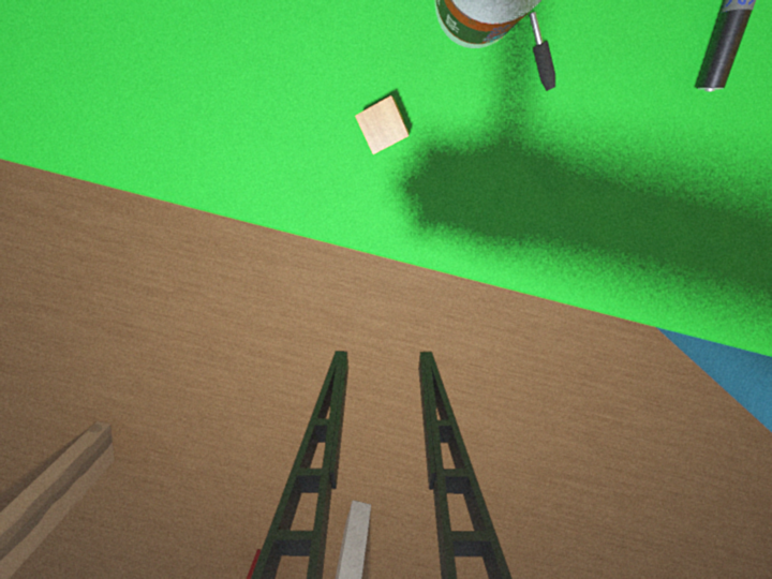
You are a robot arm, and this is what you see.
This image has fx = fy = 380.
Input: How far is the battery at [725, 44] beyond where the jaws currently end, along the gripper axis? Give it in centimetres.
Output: About 17.1 cm, forward only.
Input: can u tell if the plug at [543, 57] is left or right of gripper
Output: I'd say right.
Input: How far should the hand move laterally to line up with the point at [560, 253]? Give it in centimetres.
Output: It's 13.6 cm right.
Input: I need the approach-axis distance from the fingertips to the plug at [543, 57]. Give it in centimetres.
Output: That'd be 18.2 cm.
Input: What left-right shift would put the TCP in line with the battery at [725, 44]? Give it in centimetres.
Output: Close to 19.8 cm right.
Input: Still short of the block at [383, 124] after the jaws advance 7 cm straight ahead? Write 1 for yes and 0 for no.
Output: 1
